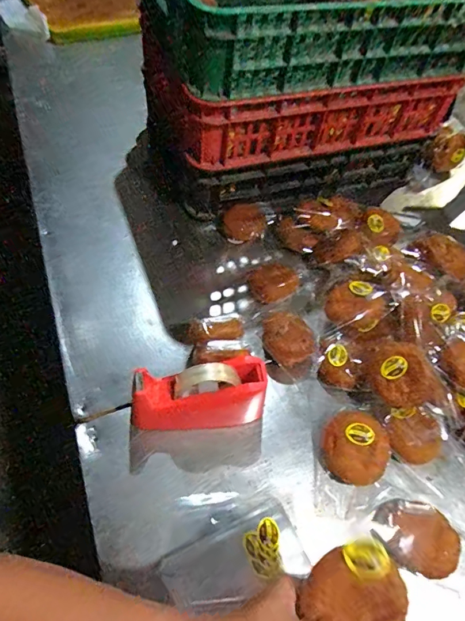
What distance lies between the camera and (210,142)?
0.777 m

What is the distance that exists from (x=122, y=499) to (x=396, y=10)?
872mm

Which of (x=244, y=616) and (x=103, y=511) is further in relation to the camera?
(x=103, y=511)

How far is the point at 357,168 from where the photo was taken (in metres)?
0.978

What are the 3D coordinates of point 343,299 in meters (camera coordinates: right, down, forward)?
(0.200, -0.020, 0.757)

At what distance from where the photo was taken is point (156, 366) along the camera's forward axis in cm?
71.9

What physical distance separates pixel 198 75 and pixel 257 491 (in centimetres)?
65.8

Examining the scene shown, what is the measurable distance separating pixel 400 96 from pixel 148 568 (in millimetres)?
941

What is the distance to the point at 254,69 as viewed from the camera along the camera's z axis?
0.676 metres

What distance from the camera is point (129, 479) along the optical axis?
24.30 inches

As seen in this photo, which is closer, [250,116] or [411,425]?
[411,425]

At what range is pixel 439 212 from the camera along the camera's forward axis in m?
1.047

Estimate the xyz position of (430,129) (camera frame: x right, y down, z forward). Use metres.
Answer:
(0.444, -0.406, 0.946)

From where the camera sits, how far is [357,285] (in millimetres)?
750

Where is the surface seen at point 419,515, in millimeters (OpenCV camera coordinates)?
(263, 287, 593)

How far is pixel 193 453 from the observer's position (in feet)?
2.116

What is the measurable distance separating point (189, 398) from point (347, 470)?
0.846 ft

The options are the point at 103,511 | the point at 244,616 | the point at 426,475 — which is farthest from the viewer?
the point at 426,475

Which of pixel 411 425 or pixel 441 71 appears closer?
pixel 411 425

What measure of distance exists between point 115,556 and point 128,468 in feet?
0.372

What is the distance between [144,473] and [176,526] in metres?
0.087

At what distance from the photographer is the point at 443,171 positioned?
1.124 meters

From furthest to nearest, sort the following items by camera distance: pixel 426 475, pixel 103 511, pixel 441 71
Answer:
pixel 441 71 → pixel 426 475 → pixel 103 511
